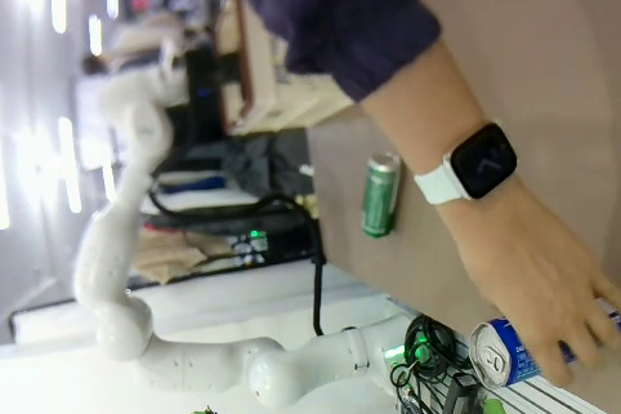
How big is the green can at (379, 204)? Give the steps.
Real size: about 13.5 cm
Edges: (375, 238), (386, 152)
Size in pixels = sqrt((386 - 375)^2 + (238 - 152)^2) = 87 px
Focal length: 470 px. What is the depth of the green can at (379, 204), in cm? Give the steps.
Depth = focal length * real size / size in pixels = 470 * 13.5 / 87 = 72.9 cm
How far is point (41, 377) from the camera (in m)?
1.648
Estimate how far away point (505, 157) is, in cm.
29.0
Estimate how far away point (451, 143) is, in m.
0.292
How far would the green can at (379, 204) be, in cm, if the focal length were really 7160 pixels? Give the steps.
Depth = focal length * real size / size in pixels = 7160 * 13.5 / 87 = 1111.0 cm
